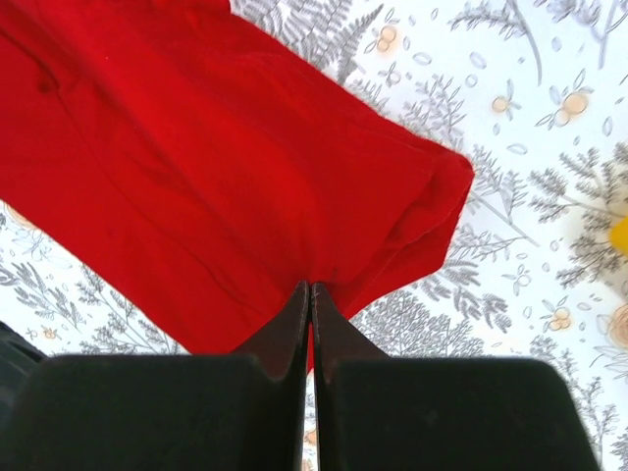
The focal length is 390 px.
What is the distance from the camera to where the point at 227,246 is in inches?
10.15

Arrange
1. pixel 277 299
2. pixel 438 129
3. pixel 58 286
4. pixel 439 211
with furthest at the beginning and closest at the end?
pixel 58 286 > pixel 277 299 > pixel 438 129 > pixel 439 211

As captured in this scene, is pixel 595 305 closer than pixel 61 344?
Yes

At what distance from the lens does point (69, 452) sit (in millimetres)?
29

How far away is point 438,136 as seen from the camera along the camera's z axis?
0.238 metres

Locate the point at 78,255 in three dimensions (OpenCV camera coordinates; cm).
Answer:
(-17.1, 1.1, 27.6)

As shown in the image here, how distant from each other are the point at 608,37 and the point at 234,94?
0.700 ft

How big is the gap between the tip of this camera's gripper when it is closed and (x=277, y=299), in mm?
114

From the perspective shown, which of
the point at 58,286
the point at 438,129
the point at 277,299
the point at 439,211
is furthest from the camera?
the point at 58,286

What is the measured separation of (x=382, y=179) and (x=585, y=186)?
0.433 ft

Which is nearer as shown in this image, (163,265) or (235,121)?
(235,121)

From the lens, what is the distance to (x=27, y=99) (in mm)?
247

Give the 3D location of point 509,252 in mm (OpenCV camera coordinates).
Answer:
(129, 8, 254)

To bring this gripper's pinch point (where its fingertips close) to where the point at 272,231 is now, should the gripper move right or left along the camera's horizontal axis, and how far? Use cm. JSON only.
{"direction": "left", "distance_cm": 2.3}

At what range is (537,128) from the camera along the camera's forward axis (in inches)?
9.06

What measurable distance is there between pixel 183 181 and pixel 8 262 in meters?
0.172

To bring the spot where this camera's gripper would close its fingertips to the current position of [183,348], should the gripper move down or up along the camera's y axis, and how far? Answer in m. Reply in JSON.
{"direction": "down", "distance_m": 0.067}

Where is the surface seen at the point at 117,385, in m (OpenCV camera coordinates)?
(-0.017, 0.012, 0.032)

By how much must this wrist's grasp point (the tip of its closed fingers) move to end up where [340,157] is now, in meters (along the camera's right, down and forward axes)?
(0.017, -0.066, 0.073)

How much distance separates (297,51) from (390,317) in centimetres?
18.7

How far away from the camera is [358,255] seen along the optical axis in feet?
0.689

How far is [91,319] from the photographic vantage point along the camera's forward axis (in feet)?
1.008

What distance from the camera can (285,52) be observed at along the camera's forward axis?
22.7 cm

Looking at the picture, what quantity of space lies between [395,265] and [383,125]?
0.087 metres

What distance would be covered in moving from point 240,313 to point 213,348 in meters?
0.038

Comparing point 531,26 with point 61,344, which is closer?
point 531,26

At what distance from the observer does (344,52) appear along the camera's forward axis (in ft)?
0.756
